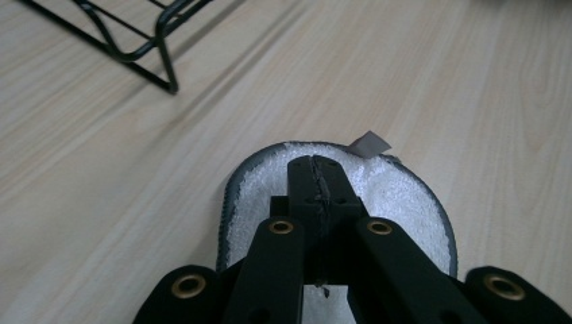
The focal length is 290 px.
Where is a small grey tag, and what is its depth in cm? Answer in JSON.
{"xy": [370, 143], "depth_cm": 13.2}
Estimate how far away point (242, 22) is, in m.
0.178
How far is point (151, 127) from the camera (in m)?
0.138
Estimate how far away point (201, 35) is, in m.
0.168
